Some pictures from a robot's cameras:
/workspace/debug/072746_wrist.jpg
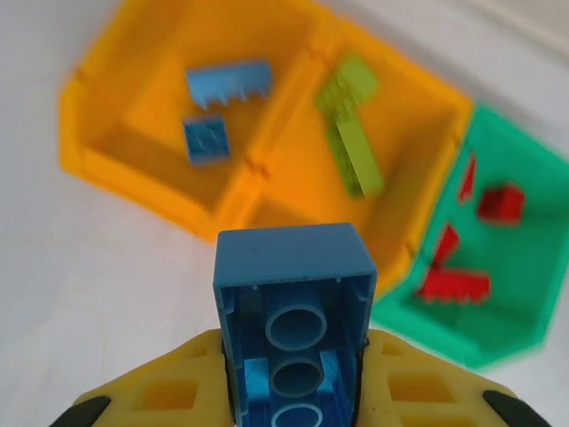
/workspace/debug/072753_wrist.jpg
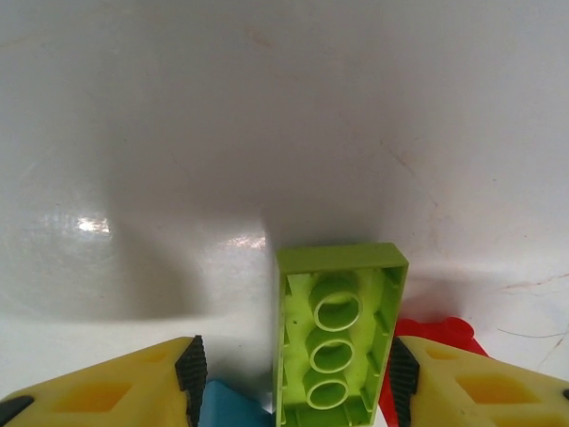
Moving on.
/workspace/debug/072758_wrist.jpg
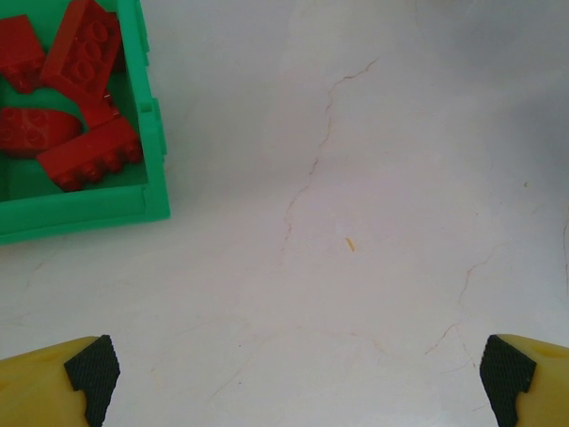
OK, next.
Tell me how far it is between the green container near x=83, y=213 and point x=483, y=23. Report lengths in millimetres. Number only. 449
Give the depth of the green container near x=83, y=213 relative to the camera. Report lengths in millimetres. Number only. 239
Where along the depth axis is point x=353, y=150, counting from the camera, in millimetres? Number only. 333
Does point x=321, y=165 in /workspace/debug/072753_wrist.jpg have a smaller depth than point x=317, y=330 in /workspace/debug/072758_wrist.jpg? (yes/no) yes
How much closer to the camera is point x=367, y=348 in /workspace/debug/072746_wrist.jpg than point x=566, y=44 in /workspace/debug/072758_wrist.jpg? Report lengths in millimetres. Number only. 347
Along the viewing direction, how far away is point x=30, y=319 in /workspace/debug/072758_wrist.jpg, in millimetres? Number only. 250
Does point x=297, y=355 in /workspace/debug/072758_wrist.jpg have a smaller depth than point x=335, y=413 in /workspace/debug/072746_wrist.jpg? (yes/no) no
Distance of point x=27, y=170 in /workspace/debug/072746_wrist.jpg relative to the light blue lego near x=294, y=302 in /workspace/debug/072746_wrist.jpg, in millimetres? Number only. 287
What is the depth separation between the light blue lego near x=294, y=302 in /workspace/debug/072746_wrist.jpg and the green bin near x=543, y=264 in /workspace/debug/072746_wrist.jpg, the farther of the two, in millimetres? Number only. 206
